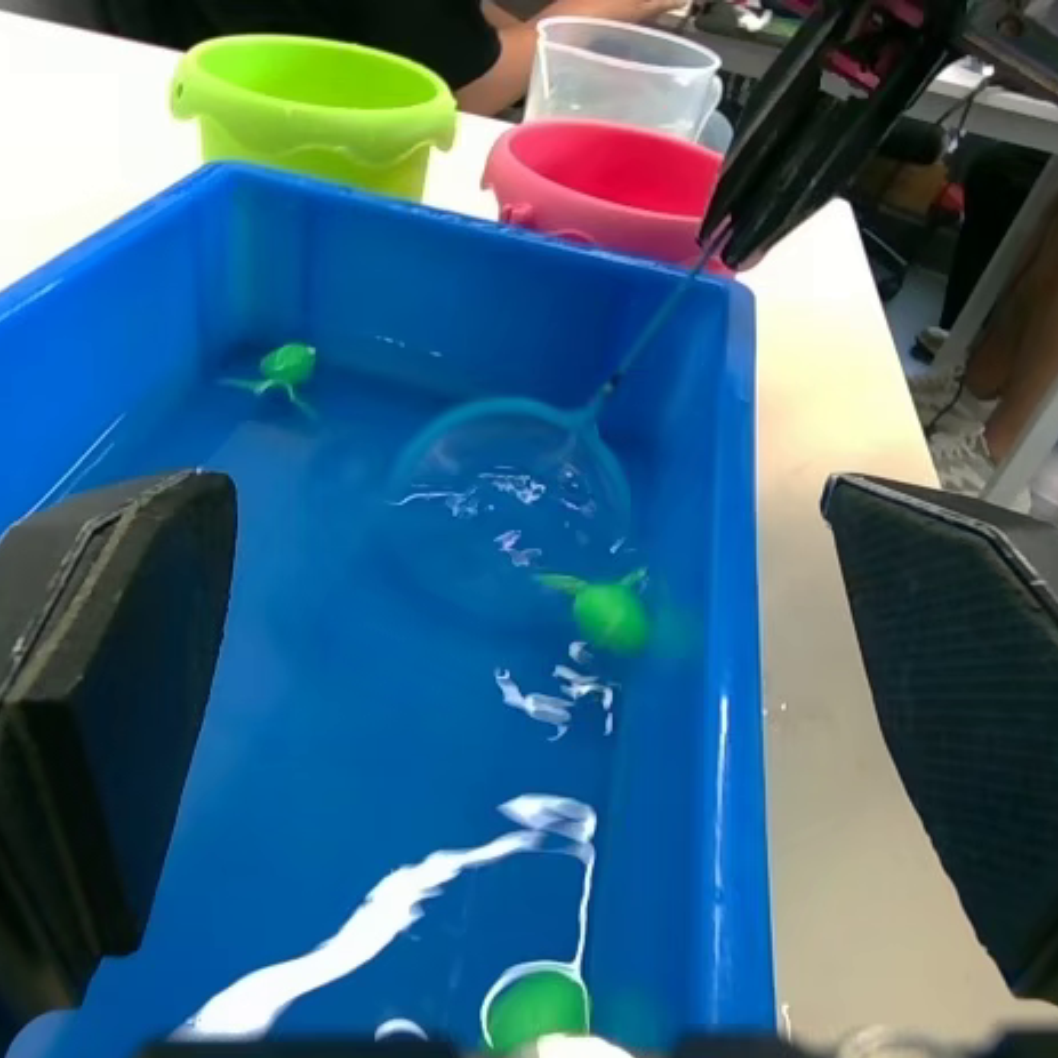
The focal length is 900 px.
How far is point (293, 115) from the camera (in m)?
0.329
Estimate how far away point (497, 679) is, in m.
0.233
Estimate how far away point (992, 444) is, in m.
1.443
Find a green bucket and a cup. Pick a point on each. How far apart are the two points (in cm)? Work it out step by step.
Green bucket: at (339, 113), depth ~ 33.2 cm
Cup: at (670, 74), depth ~ 36.9 cm
Gap in the image plane ~ 13.6 cm
Depth gap = 36.9 - 33.2 = 3.7 cm
Distance = sqrt(gap in the image plane**2 + depth gap**2) = sqrt(13.6**2 + 3.7**2) = 14.1 cm
